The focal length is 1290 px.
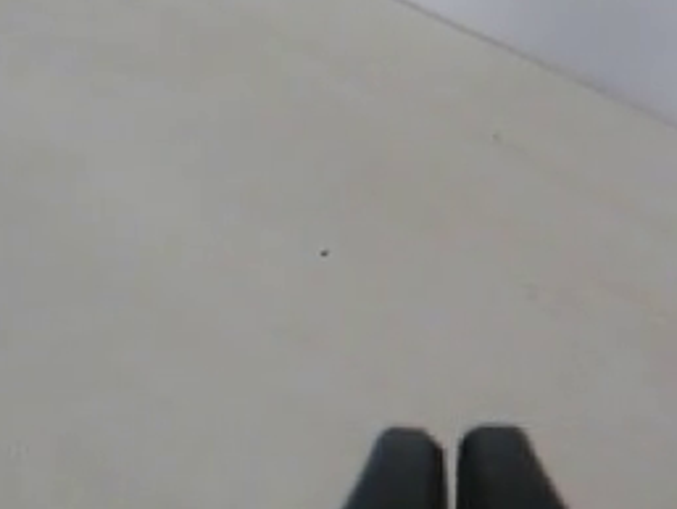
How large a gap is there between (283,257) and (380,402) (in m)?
0.071

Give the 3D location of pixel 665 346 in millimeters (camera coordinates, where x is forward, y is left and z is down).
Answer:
(366, -93, 26)

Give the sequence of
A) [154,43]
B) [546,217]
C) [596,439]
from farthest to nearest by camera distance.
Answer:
[154,43], [546,217], [596,439]

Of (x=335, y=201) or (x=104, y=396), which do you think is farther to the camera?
(x=335, y=201)

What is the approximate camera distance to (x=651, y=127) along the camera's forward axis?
457 mm

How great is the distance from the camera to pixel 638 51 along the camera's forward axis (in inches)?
17.74

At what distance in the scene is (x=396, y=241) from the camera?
1.341ft

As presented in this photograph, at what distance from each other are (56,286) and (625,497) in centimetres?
17.8

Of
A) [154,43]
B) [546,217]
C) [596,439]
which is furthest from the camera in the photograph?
[154,43]

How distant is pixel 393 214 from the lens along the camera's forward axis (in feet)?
1.378

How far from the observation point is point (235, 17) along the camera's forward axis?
1.749 ft

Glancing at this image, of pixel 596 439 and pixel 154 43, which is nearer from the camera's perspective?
pixel 596 439

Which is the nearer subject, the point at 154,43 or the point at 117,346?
the point at 117,346

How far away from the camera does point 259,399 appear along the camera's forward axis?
354 millimetres

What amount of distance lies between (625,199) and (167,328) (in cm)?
15.5

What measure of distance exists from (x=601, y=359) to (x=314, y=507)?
94 millimetres

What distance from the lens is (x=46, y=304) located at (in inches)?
15.33

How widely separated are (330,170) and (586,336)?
0.115 meters

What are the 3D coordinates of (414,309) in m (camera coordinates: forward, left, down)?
(0.382, -0.022, 0.016)

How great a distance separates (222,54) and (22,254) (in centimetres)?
13.6

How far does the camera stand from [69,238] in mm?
415

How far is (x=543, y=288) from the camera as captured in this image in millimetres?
388

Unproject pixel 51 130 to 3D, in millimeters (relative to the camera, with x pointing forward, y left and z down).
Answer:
(466, 100, -44)
